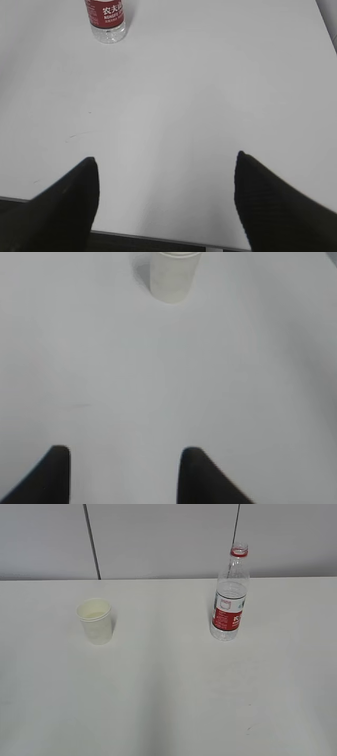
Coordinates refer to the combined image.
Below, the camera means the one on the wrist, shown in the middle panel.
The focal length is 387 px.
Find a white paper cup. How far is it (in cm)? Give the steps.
Position in the image: (176, 259)
Endpoints: (150, 260), (198, 260)
Size in the image = 198 - 150 = 48 px
Physical size ≈ 5.7 cm
Distance = focal length × physical size / size in the image = 387 × 5.7 / 48 = 46.0 cm
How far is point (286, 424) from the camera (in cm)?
39.4
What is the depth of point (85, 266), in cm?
55.5
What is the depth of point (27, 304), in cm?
50.2
